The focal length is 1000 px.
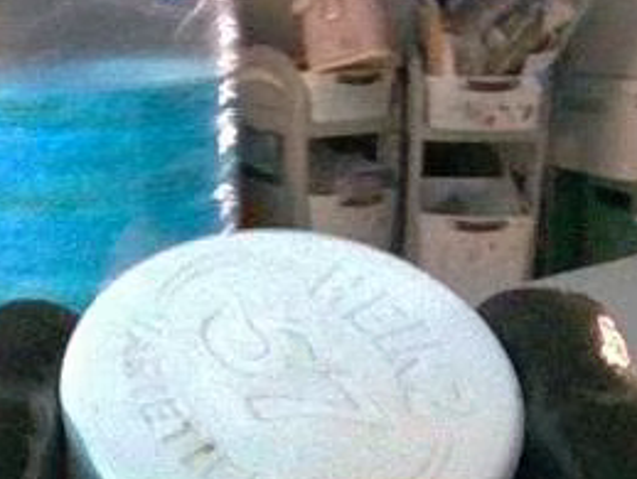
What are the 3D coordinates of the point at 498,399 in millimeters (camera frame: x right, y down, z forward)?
(14, 13, 80)

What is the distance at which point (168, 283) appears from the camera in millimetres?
87

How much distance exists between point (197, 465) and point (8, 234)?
0.118 meters

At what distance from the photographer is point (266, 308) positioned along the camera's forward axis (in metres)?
0.086

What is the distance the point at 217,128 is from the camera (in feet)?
0.619

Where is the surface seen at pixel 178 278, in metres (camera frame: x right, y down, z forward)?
(-0.013, 0.004, 0.088)

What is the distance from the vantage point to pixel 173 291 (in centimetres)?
8.7

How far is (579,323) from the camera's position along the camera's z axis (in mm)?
89

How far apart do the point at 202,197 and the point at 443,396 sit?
11.3cm

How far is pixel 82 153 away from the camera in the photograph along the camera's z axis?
0.173 metres

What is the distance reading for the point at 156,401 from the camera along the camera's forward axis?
0.075 meters

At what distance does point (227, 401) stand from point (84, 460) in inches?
0.47

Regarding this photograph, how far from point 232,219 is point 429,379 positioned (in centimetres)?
12.0

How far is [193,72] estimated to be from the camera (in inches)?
7.15

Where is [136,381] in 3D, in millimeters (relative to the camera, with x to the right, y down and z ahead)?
(-14, 11, 77)

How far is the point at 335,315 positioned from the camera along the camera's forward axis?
8.6cm

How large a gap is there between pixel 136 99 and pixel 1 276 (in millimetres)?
42
